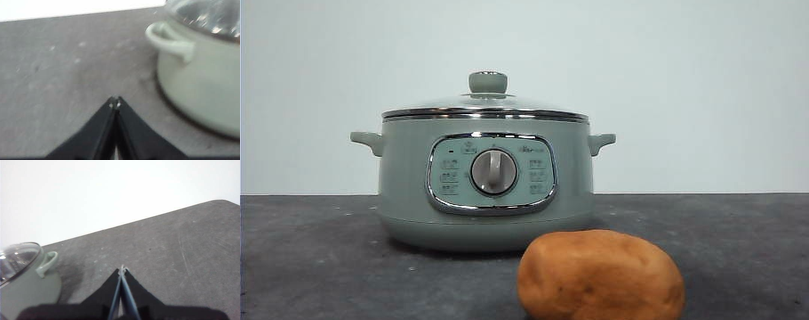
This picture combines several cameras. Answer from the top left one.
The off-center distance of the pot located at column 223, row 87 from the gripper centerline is 12 centimeters right.
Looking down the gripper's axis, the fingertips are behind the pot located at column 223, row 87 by 15 centimeters.
